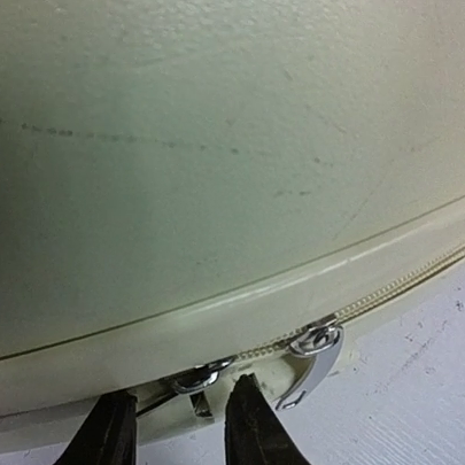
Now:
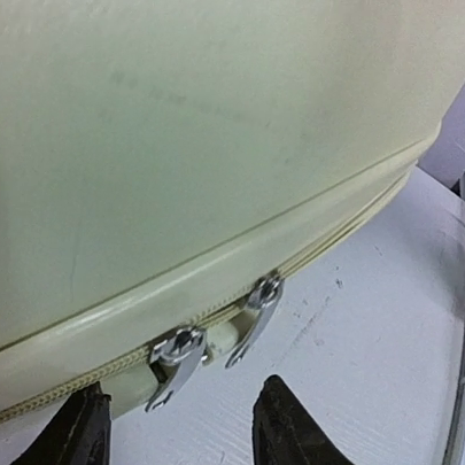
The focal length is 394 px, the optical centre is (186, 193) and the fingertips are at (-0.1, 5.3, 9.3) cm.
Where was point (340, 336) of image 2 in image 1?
[453, 365]
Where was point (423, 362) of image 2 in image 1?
out of view
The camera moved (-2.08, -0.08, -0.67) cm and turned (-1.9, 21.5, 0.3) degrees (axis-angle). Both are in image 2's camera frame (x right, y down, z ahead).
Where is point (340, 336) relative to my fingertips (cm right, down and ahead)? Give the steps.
In image 1: (453, 365)
Lens distortion: too large to triangulate
Estimated depth ~ 23.7 cm
Right of the camera ~ 10.2 cm
Down from the camera ~ 9.5 cm
From the fingertips = (right, down, depth) - fingertips = (10.2, 9.5, 23.7) - (-0.1, 5.3, 9.3) = (10.3, 4.2, 14.4) cm
Between the fingers? no
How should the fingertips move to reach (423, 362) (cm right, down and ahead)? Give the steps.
In image 1: out of view, so can't triangulate
Estimated depth ~ 23.4 cm
Right of the camera ~ 17.3 cm
Down from the camera ~ 12.3 cm
From the fingertips = (right, down, depth) - fingertips = (17.3, 12.3, 23.4) - (-0.1, 5.3, 9.3) = (17.4, 7.0, 14.1) cm
Between the fingers? no
